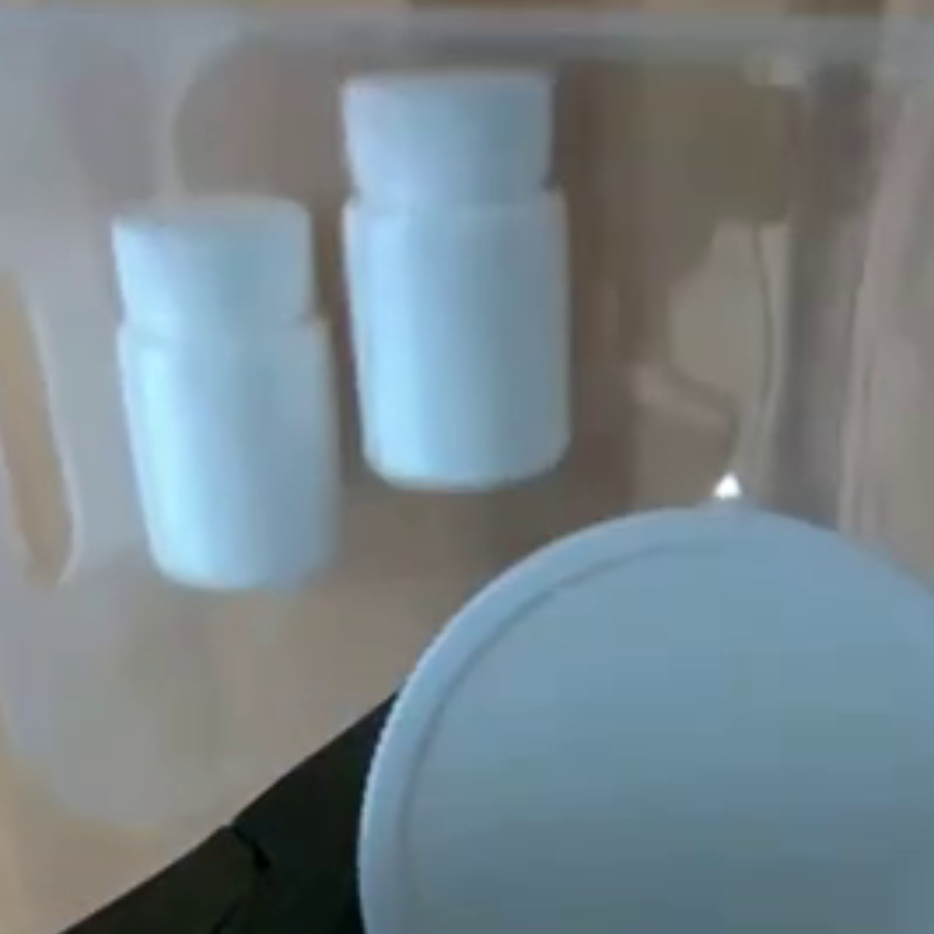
Between the bottle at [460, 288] and the white cap at [453, 131], the bigger one in real life is the bottle.
The vertical direction in the picture that takes the white cap at [453, 131] to the bottle is down.
